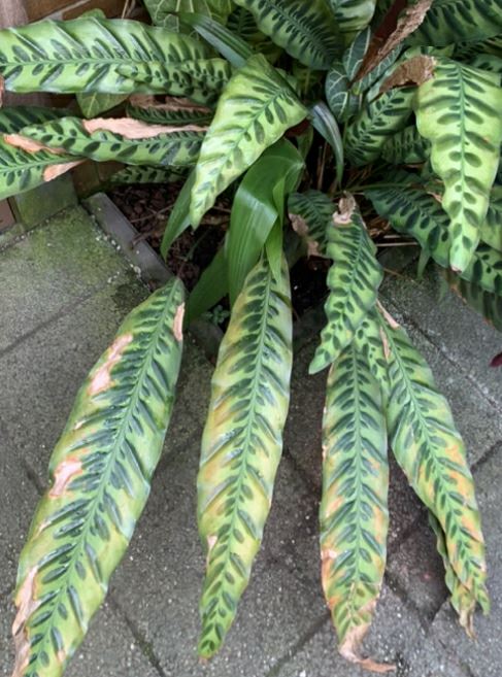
<question>Whats the length of the spotted green leaf @ (x=241, y=445)
[inches] Use a full sentence.</question>
<answer>At its longest, the spotted green leaf @ (x=241, y=445) measures roughly 11.8 inches.</answer>
<question>how wide would u say the spotted green leaf @ (x=241, y=445) is
[inches] Use a full sentence.</question>
<answer>To grasp the spotted green leaf @ (x=241, y=445), the gripper must open about 2.3 inches.</answer>
<question>Estimate the camera's range to the spotted green leaf @ (x=241, y=445). [inches] Use a full sentence.</question>
<answer>The z-distance from the camera to the spotted green leaf @ (x=241, y=445) is 35.1 inches.</answer>
